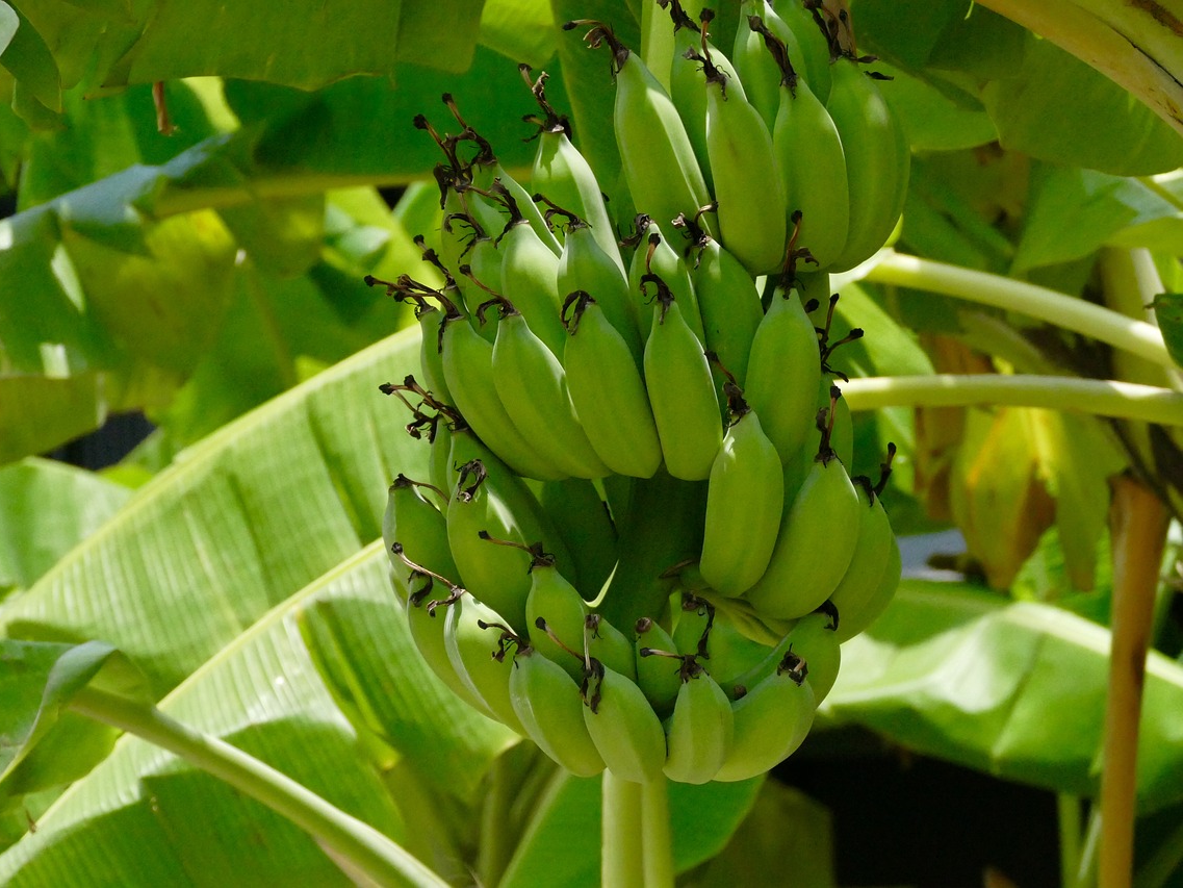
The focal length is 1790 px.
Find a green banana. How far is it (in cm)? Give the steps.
Location: (808, 162)
Edges: (759, 22), (830, 264)
Apparent size = sqrt((830 - 759)**2 + (264 - 22)**2) = 252 px
Physical size ~ 12.1 cm
Distance = focal length * physical size / apparent size = 1790 * 12.1 / 252 = 85.9 cm
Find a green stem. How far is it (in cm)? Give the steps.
Location: (1022, 302)
Edges: (878, 261), (1163, 345)
Apparent size = sqrt((1163 - 878)**2 + (345 - 261)**2) = 297 px
Physical size ~ 20.7 cm
Distance = focal length * physical size / apparent size = 1790 * 20.7 / 297 = 124.8 cm
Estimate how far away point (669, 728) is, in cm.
82.6
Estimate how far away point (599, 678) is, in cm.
81.0
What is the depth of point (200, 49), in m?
1.055
